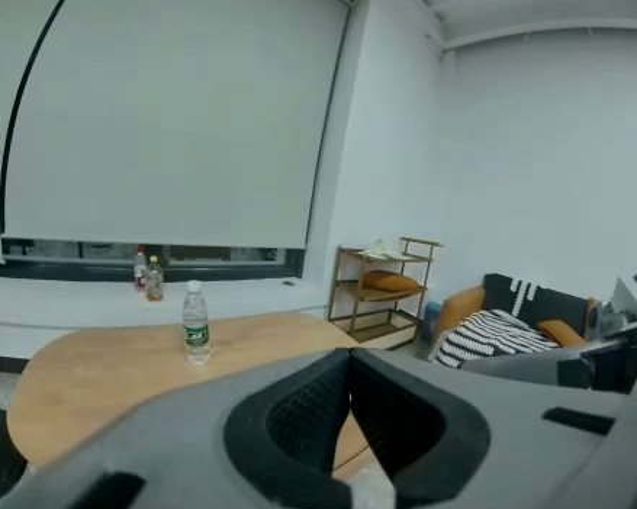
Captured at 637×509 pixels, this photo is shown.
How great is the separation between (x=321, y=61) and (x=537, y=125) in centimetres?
169.1

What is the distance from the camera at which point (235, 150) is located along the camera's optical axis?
1.116 metres

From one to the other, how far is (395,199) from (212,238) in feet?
4.207

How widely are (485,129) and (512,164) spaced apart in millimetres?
401

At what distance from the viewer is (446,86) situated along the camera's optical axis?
61.46 inches

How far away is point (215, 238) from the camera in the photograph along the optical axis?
1.189 metres

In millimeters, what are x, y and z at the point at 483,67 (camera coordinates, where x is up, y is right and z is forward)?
(1725, 1457, 1265)

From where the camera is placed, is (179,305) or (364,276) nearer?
(179,305)

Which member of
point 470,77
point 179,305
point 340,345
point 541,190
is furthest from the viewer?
point 470,77

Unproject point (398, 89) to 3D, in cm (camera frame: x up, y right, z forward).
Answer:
(126.1, 57.4, 134.0)

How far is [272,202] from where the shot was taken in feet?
4.313

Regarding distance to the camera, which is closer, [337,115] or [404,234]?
[337,115]

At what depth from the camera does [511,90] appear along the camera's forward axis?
44.18 inches

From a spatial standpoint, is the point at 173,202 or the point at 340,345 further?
the point at 173,202

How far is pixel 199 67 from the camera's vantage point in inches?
34.30

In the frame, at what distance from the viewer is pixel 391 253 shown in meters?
1.302

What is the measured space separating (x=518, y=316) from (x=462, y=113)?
70.36 inches

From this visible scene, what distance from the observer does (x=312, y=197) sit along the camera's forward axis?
146.4 centimetres

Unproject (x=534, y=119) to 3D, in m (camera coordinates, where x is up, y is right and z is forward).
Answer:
(1.041, 1.628, 1.028)

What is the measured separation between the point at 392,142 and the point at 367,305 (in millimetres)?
1270

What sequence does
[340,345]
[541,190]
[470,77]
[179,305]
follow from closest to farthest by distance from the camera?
[340,345] → [179,305] → [541,190] → [470,77]

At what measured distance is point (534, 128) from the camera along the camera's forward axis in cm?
104.2

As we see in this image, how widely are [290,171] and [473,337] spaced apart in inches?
57.02
